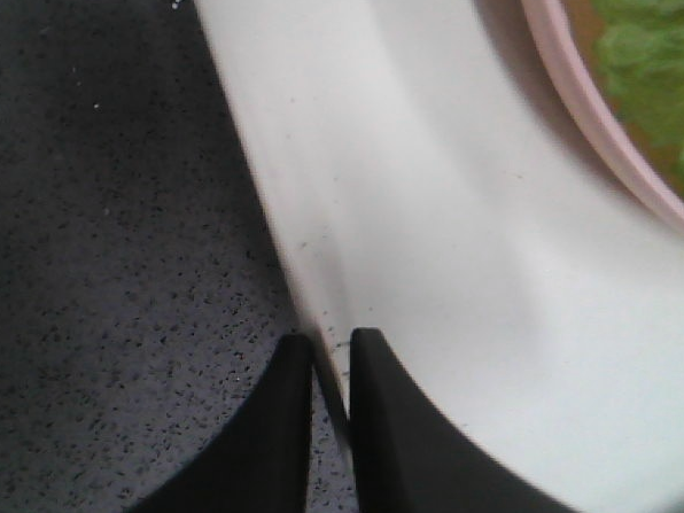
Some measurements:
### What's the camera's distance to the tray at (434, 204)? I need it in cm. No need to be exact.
14 centimetres

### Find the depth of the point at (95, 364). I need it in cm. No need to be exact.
19 centimetres

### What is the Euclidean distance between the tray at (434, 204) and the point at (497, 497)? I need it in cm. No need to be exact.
9 centimetres

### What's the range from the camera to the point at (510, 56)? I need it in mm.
143 millimetres

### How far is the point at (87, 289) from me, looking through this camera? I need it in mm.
195 millimetres

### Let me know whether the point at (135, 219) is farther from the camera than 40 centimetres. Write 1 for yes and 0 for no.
0

